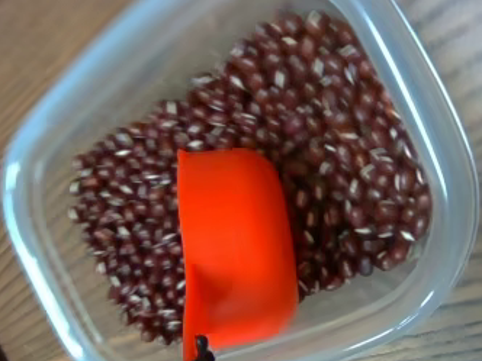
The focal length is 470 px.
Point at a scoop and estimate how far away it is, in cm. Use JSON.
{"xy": [240, 270], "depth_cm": 14.3}
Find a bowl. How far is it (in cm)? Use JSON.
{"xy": [172, 35], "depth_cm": 14.1}
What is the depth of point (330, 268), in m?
0.17
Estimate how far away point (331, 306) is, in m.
0.17
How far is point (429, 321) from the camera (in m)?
0.19
